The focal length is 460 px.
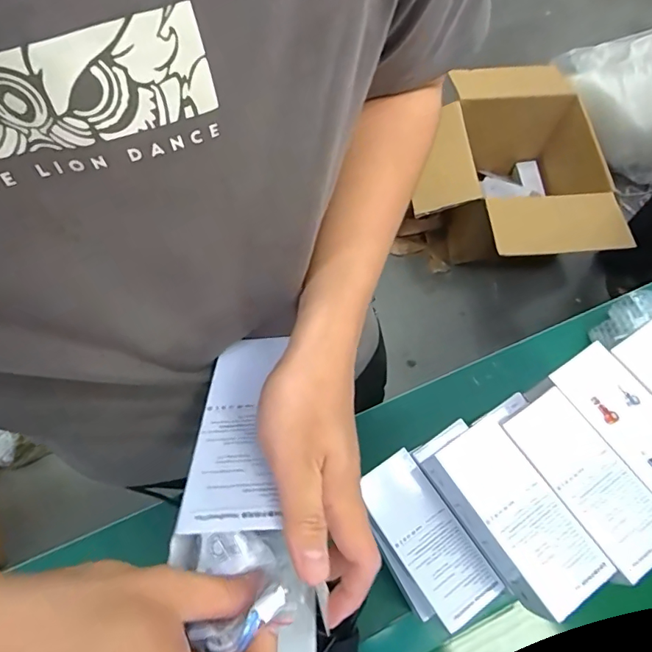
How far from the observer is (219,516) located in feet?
0.838

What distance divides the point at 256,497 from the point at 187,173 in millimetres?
177

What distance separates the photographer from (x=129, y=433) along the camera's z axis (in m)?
0.342

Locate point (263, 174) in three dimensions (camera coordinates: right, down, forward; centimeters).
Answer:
(-2.9, -7.0, 21.4)

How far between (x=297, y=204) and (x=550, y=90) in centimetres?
191.4

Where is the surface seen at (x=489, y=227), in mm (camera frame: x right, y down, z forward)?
(463, -279, 1306)

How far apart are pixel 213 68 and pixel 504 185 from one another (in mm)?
1765

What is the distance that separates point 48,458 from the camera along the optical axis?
1413 millimetres

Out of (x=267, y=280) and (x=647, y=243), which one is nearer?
(x=267, y=280)

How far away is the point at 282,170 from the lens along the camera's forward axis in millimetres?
216

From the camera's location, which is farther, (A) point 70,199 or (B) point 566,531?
(B) point 566,531

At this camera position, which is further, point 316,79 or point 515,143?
point 515,143

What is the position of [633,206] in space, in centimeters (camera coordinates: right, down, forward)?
(126.2, -49.0, 188.3)

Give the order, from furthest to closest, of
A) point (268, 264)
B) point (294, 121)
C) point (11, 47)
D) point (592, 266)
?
point (592, 266)
point (268, 264)
point (294, 121)
point (11, 47)

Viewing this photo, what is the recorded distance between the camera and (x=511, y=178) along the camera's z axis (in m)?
1.820

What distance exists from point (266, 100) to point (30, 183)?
9.9 cm

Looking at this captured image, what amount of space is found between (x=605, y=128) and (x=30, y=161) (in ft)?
7.412

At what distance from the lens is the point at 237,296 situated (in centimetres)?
29.3

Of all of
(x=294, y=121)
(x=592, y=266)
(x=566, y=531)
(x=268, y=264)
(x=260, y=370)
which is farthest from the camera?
(x=592, y=266)

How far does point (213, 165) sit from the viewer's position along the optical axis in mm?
197

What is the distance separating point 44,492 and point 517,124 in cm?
207.3

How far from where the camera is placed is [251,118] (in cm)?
19.0

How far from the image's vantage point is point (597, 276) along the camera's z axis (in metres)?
1.700
